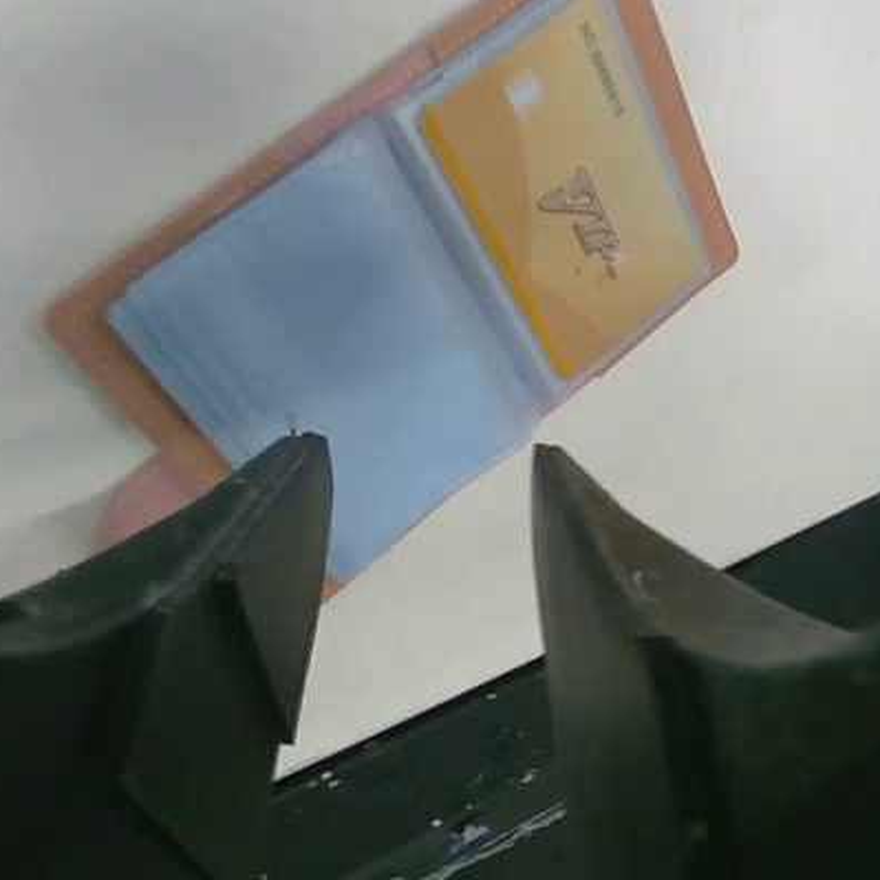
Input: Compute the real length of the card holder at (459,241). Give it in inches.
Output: roughly 6.2 inches
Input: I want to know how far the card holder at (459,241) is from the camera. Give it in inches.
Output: roughly 8.2 inches
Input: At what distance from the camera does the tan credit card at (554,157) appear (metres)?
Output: roughly 0.214 metres
